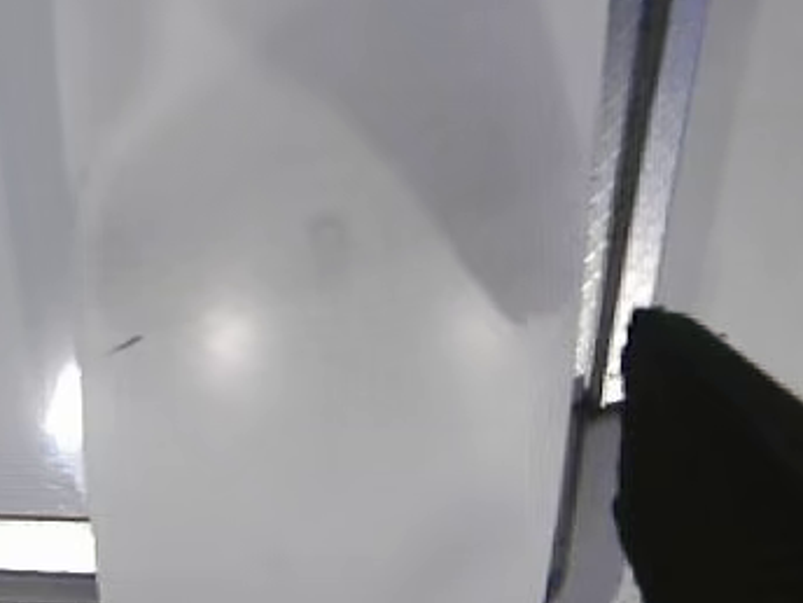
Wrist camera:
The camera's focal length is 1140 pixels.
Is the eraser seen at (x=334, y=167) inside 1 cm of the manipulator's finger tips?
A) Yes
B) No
B
